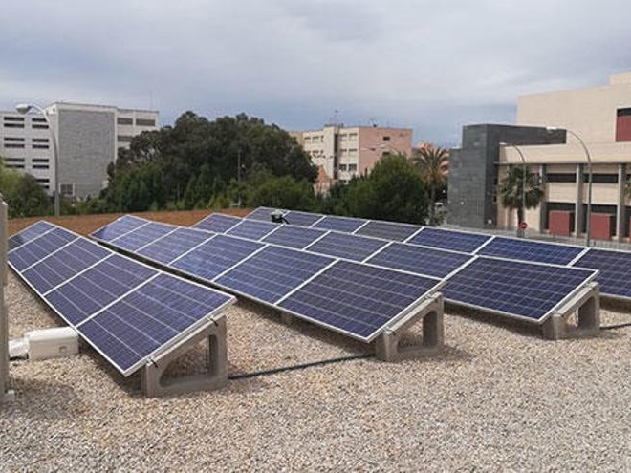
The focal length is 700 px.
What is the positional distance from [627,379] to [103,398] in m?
9.41

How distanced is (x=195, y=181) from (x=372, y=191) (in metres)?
23.8

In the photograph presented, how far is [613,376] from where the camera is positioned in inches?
515

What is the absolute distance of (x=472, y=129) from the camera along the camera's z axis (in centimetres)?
7123

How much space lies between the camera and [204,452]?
9.22 meters

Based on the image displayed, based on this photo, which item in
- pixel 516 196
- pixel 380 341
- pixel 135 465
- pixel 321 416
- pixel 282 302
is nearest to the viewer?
pixel 135 465

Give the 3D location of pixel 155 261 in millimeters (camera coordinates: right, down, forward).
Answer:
(-5588, 869, 24660)

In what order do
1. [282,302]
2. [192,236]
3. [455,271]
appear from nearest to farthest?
[282,302] → [455,271] → [192,236]

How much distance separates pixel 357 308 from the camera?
14.8 metres

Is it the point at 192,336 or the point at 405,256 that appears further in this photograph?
the point at 405,256

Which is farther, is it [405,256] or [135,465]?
[405,256]

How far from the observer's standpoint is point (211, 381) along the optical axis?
11870mm

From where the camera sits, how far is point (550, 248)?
74.6ft

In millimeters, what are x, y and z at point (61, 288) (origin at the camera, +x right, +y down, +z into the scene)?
(-6130, 1248, 17161)

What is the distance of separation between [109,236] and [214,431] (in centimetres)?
2362

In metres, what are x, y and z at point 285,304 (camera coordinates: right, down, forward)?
(-0.70, 1.59, 16.41)

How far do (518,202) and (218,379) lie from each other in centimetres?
5608

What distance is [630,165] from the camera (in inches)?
2255

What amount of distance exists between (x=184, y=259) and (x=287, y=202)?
31.7 m

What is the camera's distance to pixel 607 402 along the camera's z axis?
1154 centimetres

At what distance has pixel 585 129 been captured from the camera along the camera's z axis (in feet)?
249

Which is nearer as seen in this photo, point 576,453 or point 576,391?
point 576,453

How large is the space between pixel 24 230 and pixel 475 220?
49825 mm
